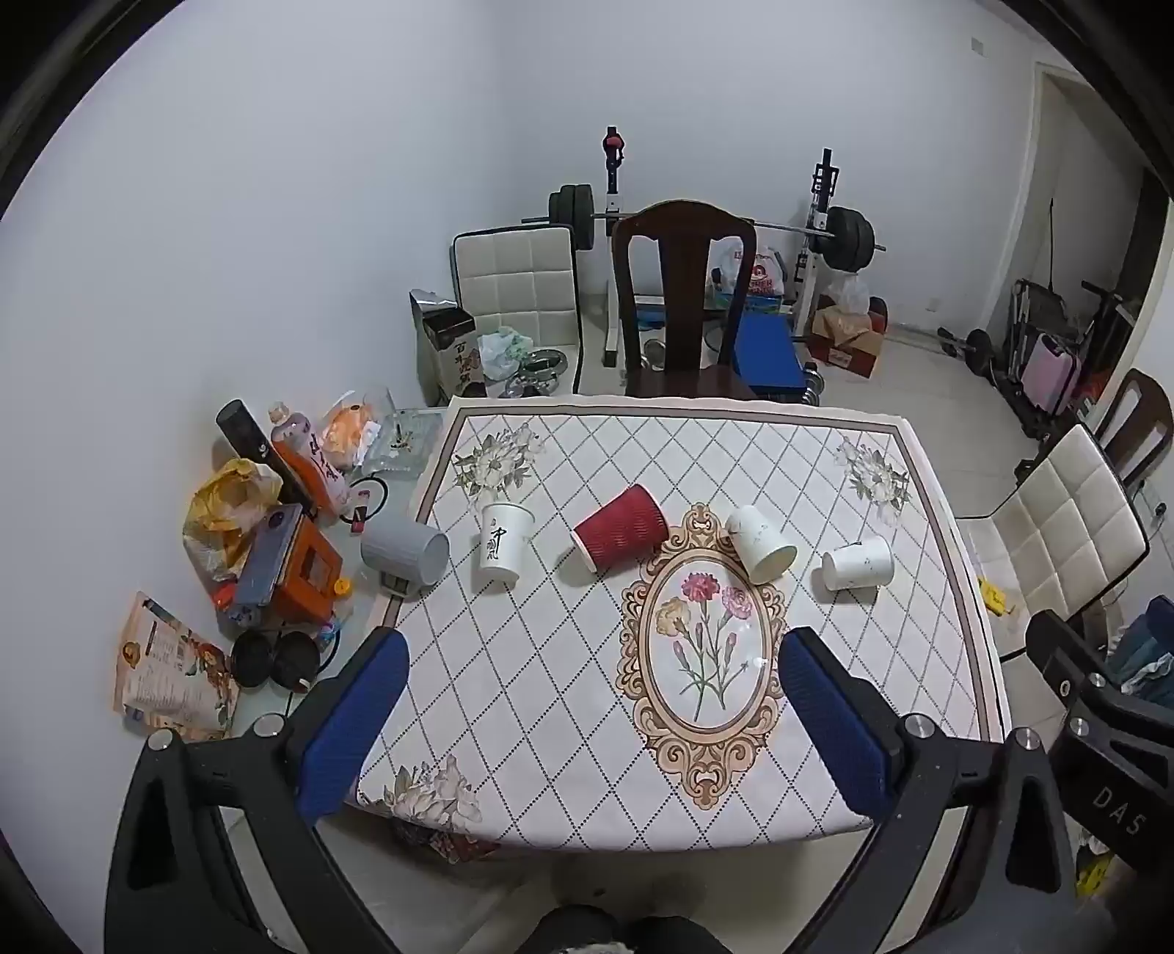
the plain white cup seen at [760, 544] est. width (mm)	60
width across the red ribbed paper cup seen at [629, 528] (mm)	78
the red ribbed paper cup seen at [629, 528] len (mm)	113
